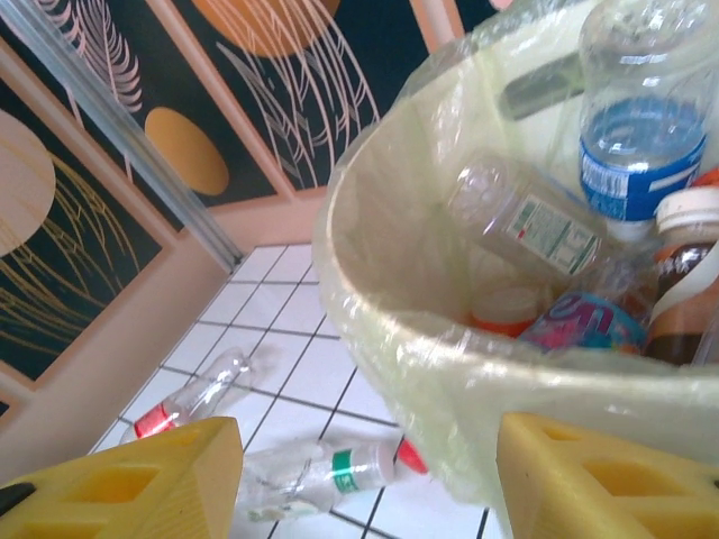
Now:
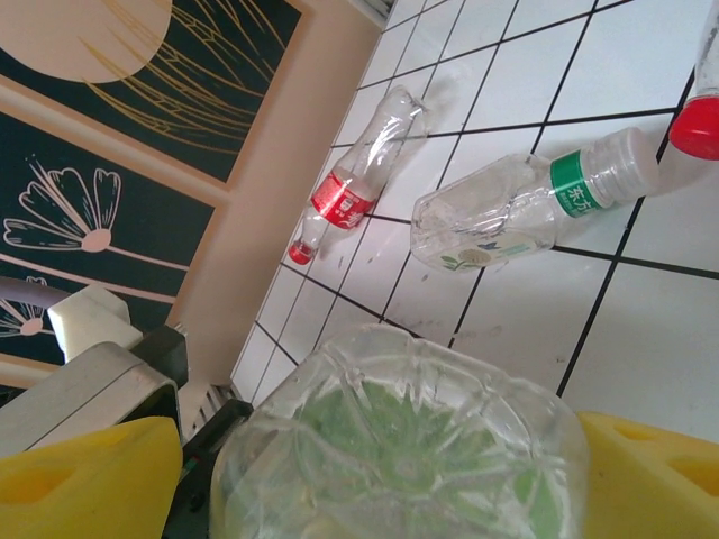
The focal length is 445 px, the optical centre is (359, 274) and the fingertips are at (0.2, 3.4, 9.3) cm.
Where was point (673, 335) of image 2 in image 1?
out of view
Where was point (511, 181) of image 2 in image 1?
[307, 459]
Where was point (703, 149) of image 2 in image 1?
[413, 466]
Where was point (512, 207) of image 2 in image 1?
[305, 479]
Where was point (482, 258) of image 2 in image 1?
[279, 516]
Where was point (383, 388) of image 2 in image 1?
out of view
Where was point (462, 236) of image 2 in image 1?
[265, 493]
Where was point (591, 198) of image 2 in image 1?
[354, 483]
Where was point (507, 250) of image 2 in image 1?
[297, 511]
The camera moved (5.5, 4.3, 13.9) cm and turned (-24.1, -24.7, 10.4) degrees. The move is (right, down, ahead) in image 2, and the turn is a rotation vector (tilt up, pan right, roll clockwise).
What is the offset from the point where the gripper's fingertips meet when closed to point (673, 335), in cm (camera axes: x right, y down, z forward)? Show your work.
Same point in image 1: out of view, so can't triangulate
Depth by eye ≈ 23.0 cm
Right of the camera ≈ 16.5 cm
Down from the camera ≈ 3.2 cm
From the fingertips = (right, down, depth) - fingertips = (16.5, 3.2, 23.0) - (0.2, 3.4, 9.3) = (16.3, -0.2, 13.7) cm
Between the fingers? no
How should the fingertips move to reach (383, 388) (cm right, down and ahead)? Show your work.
Same point in image 1: out of view, so can't triangulate
Depth by eye ≈ 10.5 cm
Right of the camera = (x - centre x) * depth / focal length = (383 - 359) * 10.5 / 445 = 0.6 cm
Down from the camera = (y - centre y) * depth / focal length = (388 - 274) * 10.5 / 445 = 2.7 cm
From the fingertips = (right, down, depth) - fingertips = (0.6, 2.7, 10.5) - (0.2, 3.4, 9.3) = (0.4, -0.7, 1.2) cm
Between the fingers? maybe
